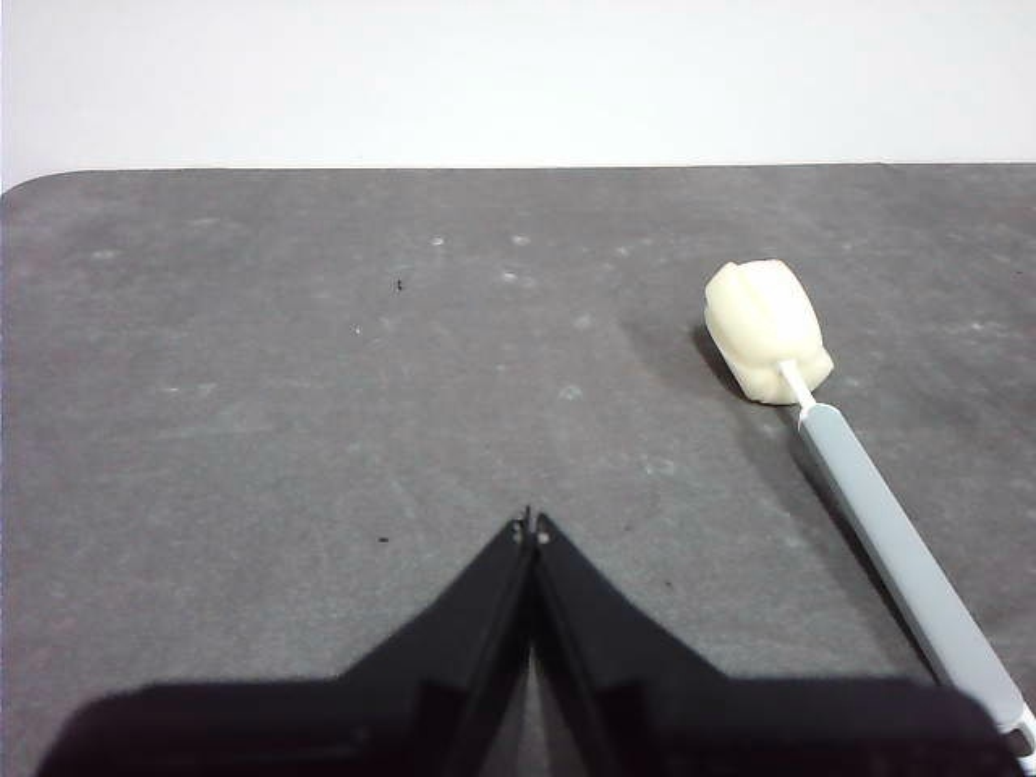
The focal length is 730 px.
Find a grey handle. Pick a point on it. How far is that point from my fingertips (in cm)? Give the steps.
Where the fingertips would meet: pixel (529, 538), depth ≈ 13.3 cm
Grey handle: pixel (947, 632), depth ≈ 24.9 cm
Forward = object depth - fingertip depth = 24.9 - 13.3 = 11.6 cm
Right of the fingertips ≈ 14.1 cm
Down from the fingertips ≈ 5.5 cm
Distance = √(forward² + right² + down²) = √(11.6² + 14.1² + 5.5²) = 19.1 cm
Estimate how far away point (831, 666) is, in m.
0.252
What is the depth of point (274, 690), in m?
0.057
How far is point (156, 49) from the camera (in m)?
0.638
